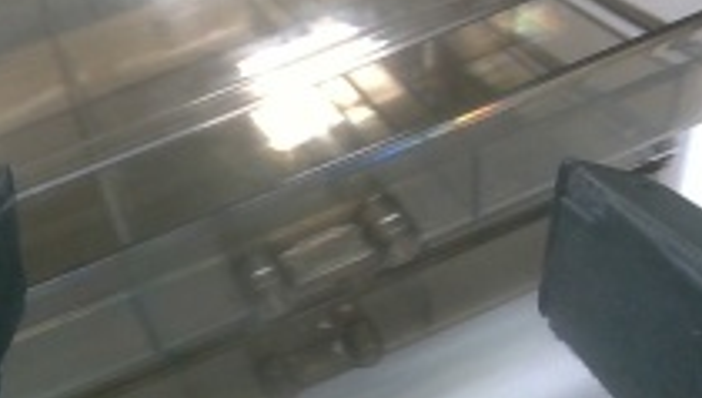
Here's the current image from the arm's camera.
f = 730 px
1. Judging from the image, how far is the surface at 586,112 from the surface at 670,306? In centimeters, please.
9.0 centimeters
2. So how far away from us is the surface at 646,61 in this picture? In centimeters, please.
16.1 centimeters
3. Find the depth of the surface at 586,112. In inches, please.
6.5 inches
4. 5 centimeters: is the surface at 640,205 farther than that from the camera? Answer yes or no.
Yes
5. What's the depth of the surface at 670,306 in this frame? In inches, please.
3.2 inches
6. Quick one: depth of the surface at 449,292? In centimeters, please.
21.6 centimeters
